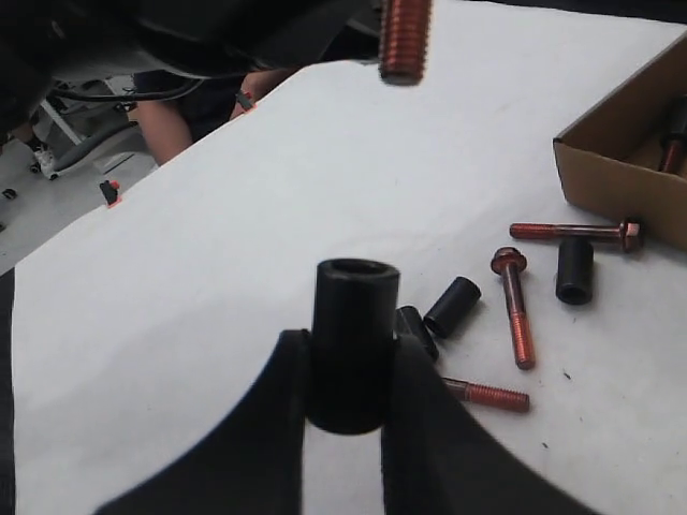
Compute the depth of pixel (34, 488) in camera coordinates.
Roughly 354 millimeters.
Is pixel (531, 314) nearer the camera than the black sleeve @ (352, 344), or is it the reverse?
The black sleeve @ (352, 344).
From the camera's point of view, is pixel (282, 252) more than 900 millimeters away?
No.
